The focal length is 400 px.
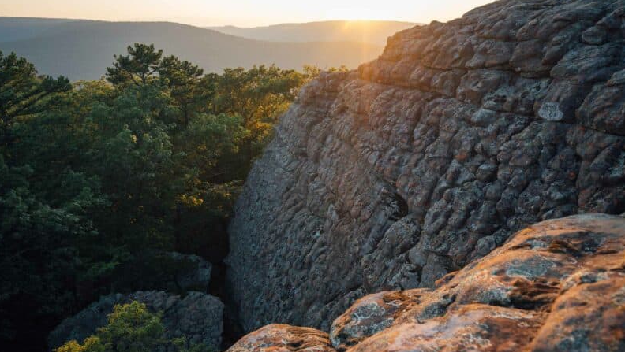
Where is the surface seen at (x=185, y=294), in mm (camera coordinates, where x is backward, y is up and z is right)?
(-28625, -8637, -9177)

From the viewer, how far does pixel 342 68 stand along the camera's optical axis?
218 ft

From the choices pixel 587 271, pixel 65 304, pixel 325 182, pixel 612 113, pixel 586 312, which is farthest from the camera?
pixel 65 304

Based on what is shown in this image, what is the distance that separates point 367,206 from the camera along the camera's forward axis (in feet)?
60.2

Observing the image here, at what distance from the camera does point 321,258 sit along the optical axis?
67.0ft

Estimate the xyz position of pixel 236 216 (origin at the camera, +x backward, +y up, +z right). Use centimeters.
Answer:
(-3515, -358, -676)

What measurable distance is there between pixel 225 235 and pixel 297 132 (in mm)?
14658

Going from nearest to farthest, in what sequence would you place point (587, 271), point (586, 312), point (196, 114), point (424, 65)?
point (586, 312), point (587, 271), point (424, 65), point (196, 114)

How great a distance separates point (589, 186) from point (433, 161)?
5.65m

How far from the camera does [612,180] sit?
9.94 metres

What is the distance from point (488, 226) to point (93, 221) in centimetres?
2819

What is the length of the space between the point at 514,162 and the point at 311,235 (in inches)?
493

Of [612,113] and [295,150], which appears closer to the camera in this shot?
[612,113]

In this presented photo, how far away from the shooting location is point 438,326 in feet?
20.2

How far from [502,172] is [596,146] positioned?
267 centimetres

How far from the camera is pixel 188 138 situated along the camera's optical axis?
36.4 m

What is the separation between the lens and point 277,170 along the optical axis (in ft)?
98.3

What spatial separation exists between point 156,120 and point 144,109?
178 centimetres

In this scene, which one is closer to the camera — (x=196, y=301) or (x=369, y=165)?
(x=369, y=165)

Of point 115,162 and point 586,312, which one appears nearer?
point 586,312

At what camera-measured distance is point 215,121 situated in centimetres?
3676

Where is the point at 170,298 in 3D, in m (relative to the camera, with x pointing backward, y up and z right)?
(-24.38, -7.55, -8.79)

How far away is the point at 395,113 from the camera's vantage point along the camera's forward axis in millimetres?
18592
